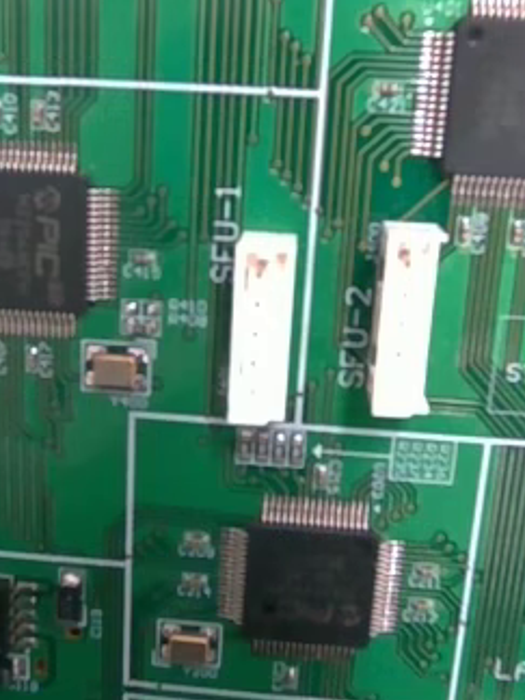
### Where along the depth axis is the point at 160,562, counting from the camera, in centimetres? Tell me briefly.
The depth is 6.6 cm.

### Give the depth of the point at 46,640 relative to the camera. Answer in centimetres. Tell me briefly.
About 6.8 cm.

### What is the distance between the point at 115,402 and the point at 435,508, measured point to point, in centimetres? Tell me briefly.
~2.5 cm

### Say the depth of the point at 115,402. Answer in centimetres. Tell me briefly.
About 6.2 cm from the camera.

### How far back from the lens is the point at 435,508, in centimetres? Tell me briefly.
The point at 435,508 sits about 6.4 cm away.

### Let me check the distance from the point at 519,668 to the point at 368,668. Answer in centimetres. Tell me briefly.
That's roughly 1.2 cm.

